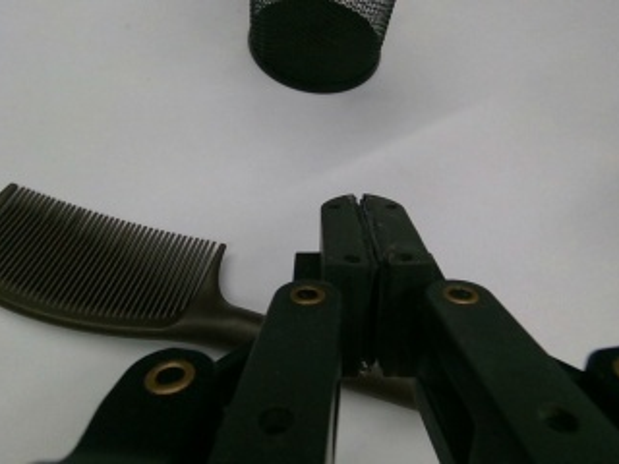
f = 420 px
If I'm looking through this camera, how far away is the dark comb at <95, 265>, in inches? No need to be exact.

7 inches

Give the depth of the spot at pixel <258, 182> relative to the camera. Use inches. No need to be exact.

9 inches

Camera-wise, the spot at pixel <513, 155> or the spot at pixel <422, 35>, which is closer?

the spot at pixel <513, 155>

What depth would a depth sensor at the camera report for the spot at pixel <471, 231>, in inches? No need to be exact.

9 inches

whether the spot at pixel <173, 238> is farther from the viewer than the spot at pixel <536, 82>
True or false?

false

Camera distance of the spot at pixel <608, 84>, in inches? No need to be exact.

11 inches

